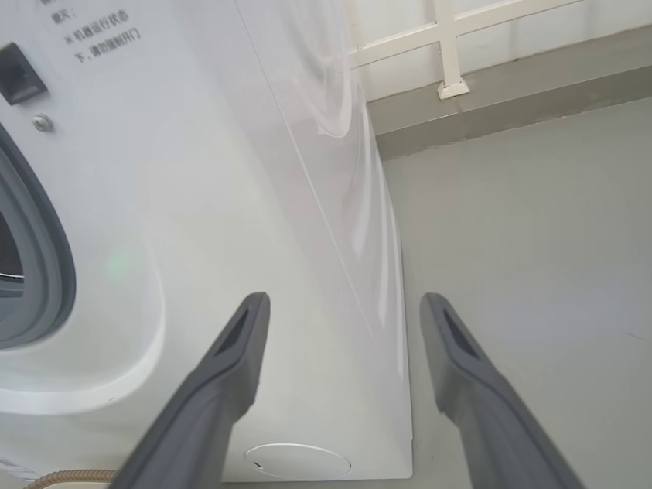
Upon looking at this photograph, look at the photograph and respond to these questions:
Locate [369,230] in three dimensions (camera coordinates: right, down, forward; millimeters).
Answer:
(43, -12, 368)

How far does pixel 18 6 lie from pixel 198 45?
6.1 cm

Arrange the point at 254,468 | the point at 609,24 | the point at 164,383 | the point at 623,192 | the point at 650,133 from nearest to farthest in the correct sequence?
the point at 164,383, the point at 254,468, the point at 623,192, the point at 650,133, the point at 609,24

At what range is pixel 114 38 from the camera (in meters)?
0.127

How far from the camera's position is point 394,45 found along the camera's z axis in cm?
81.4

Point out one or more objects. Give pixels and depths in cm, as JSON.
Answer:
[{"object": "washer", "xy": [208, 196], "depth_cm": 16.4}, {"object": "floor", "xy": [612, 273], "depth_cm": 49.3}]

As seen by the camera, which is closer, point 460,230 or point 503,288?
point 503,288

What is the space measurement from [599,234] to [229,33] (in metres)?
0.605

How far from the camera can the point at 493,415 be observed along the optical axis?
65 millimetres

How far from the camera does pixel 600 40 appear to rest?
861 millimetres

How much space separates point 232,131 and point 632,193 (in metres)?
0.690

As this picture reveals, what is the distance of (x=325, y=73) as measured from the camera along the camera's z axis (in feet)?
0.984

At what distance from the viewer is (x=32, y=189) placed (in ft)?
0.662

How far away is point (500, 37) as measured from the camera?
2.864 feet

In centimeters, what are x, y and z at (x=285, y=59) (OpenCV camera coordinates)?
(-2.1, -9.6, 19.7)

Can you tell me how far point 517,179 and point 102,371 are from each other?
0.708 meters

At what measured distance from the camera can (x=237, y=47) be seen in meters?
0.146

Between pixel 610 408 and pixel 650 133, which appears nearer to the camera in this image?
pixel 610 408
